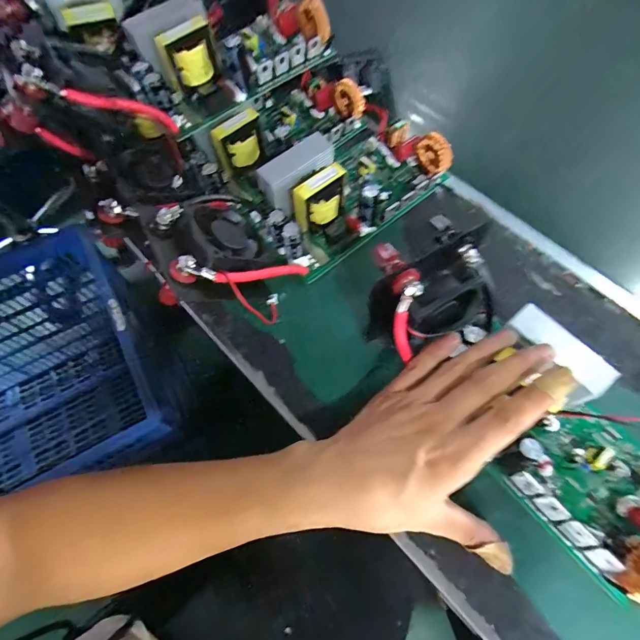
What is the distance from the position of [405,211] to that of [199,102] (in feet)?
0.73

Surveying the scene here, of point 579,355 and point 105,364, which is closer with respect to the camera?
point 579,355

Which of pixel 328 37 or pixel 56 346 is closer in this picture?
pixel 328 37

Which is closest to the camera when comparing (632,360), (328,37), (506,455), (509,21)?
(506,455)

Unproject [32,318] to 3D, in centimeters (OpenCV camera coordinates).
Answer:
(-70.4, -0.3, 92.7)

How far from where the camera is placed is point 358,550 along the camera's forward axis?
0.42 m

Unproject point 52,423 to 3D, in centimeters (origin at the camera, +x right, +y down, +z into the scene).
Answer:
(-72.4, 28.0, 102.3)

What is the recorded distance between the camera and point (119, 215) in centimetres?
31.9

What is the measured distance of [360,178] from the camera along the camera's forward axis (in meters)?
0.38

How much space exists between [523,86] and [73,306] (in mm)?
1131

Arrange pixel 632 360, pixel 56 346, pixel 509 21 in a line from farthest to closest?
pixel 56 346
pixel 509 21
pixel 632 360

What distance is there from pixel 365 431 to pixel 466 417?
64 mm

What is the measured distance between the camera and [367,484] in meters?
0.23

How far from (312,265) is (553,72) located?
2.332 ft

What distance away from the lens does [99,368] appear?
1081 mm

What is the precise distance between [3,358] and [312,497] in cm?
110.2

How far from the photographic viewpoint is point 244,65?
0.33 m

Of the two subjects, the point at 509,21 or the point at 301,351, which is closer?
the point at 301,351

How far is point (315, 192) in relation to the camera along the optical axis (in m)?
0.32

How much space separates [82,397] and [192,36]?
1.01 m

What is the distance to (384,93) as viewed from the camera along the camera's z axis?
0.44 metres

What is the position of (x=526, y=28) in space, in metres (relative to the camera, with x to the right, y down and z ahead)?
(0.361, -0.510, 0.660)

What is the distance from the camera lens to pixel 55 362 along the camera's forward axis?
1.06 m
